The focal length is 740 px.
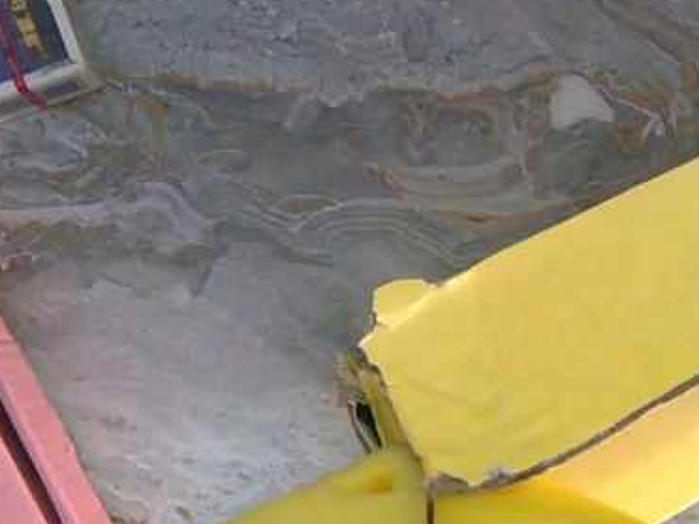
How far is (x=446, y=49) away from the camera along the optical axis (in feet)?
0.77

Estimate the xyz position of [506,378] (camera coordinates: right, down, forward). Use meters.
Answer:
(0.019, 0.014, 0.089)

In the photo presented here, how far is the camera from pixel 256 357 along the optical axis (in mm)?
226

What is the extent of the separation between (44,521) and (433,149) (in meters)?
0.15

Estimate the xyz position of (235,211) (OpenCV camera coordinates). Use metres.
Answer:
(-0.034, -0.016, 0.228)

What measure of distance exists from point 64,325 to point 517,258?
0.16 meters

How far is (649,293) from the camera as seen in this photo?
9.3 cm

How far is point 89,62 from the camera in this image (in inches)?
8.43

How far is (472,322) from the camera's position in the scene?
95 mm

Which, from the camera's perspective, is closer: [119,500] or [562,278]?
[562,278]

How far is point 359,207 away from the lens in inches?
9.05

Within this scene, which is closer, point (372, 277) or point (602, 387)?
point (602, 387)

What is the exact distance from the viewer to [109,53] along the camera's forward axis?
23.0 centimetres

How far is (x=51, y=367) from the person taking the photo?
0.22m

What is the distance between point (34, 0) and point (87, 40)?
21 millimetres

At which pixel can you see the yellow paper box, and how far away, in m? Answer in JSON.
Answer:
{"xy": [690, 307], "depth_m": 0.091}

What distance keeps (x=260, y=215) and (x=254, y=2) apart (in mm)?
68
